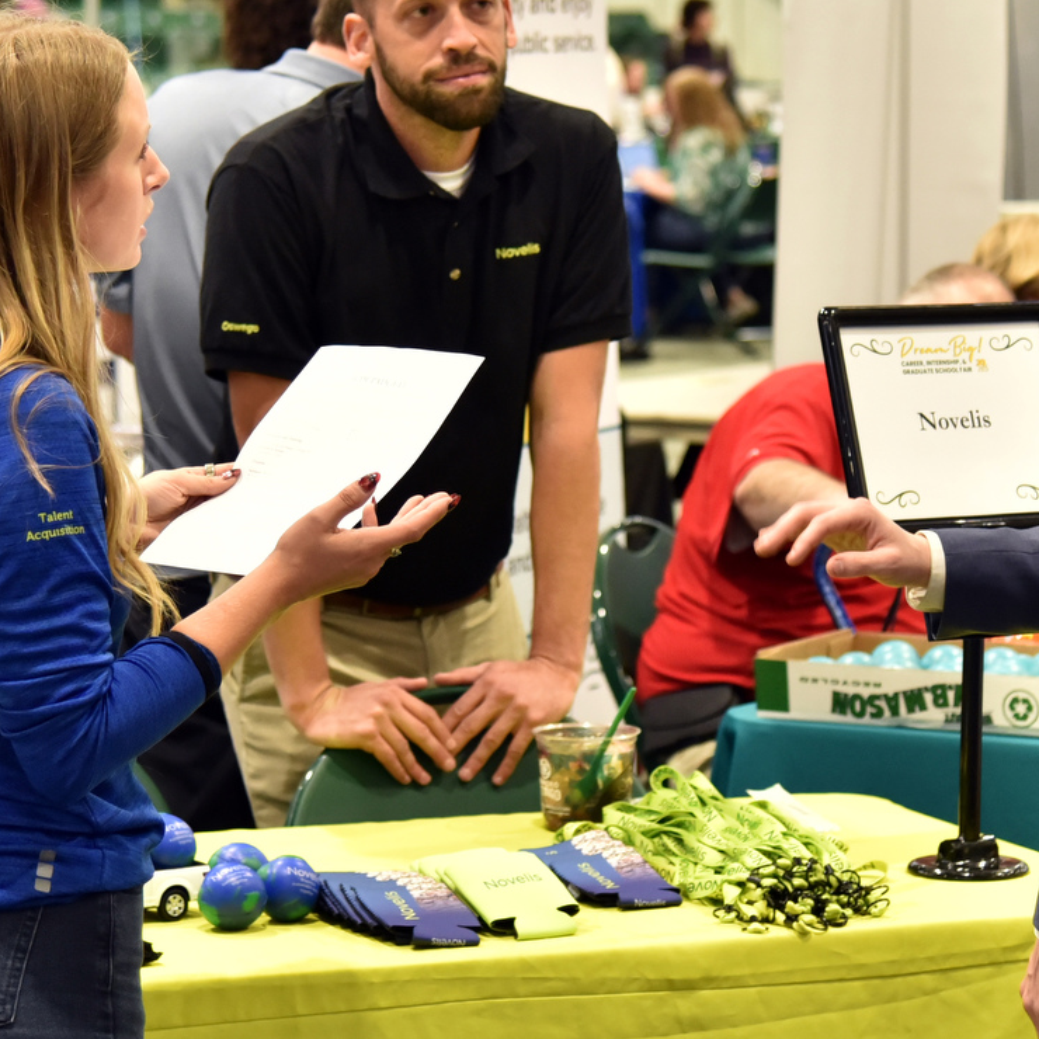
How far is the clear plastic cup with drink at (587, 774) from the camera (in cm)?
278.1
